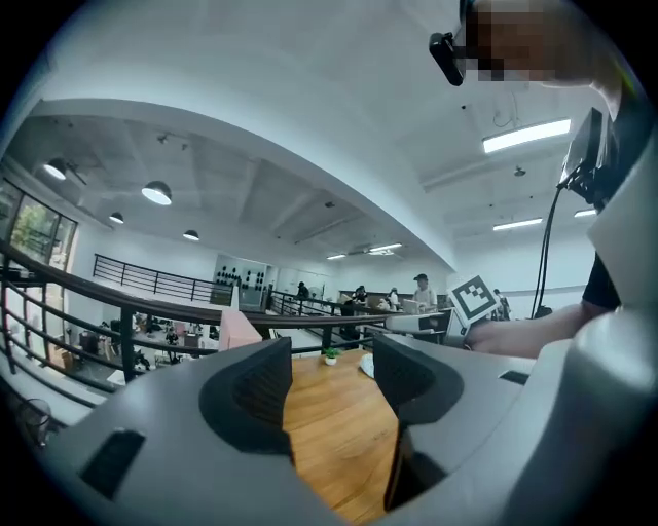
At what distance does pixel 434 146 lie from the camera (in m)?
1.97

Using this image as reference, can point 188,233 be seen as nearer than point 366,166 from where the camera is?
No

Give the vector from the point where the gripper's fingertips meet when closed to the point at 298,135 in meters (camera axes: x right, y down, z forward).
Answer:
(-0.259, -1.069, 0.922)

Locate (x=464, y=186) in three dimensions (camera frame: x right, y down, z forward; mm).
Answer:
(2833, -1589, 2490)

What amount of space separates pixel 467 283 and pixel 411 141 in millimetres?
2928

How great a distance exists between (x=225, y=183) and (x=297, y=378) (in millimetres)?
4584

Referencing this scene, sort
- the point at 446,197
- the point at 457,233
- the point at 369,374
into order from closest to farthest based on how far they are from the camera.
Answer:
the point at 369,374, the point at 446,197, the point at 457,233

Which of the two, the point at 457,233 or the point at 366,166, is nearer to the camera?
the point at 366,166

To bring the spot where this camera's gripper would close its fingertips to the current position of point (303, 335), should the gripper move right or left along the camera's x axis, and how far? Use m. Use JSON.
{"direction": "left", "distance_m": 0.674}

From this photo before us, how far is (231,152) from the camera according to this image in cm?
243.7

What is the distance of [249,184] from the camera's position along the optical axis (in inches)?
136.21

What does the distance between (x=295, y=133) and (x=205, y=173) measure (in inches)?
140.24

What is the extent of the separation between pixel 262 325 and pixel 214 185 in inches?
176.95

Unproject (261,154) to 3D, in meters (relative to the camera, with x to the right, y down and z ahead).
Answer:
(-0.520, -0.817, 0.993)

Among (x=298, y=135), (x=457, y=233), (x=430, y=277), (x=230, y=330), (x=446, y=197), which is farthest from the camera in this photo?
(x=430, y=277)

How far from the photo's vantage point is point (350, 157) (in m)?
1.39

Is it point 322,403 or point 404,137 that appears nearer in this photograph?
point 322,403

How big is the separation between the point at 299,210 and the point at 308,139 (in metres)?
3.56

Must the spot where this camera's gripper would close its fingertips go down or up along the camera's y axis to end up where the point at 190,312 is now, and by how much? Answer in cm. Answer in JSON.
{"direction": "down", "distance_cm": 21.0}

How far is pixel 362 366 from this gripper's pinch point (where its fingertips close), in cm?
86.0

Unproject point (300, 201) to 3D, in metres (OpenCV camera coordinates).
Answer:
(-0.808, -1.649, 4.094)

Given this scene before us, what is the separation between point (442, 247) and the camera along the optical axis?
311.6cm

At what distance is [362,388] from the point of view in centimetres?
57.2

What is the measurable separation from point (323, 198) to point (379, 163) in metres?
2.26

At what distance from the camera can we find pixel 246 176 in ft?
10.41

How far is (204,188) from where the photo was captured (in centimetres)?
348.7

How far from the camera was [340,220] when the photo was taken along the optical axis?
4728 millimetres
